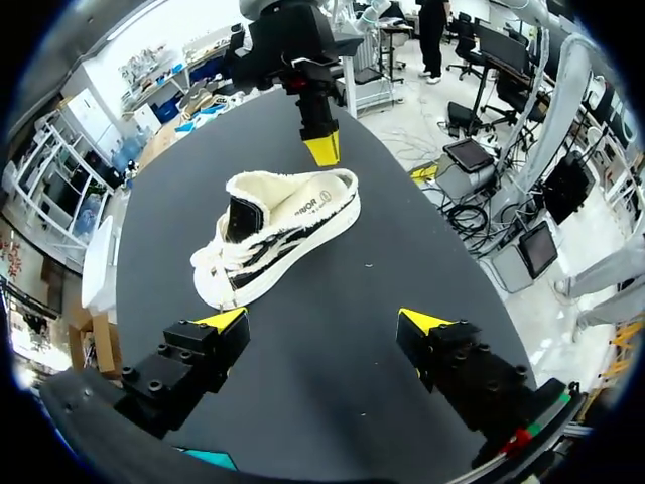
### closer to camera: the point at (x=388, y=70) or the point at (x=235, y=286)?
The point at (x=235, y=286)

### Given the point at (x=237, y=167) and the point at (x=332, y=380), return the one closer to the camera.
The point at (x=332, y=380)

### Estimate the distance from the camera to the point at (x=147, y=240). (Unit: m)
0.360 meters

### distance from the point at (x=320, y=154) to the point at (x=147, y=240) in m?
0.436 meters

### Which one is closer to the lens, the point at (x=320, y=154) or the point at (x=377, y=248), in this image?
The point at (x=320, y=154)

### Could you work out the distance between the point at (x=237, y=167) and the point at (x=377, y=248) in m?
0.316 meters

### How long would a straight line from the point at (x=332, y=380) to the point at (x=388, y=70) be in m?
2.566 meters

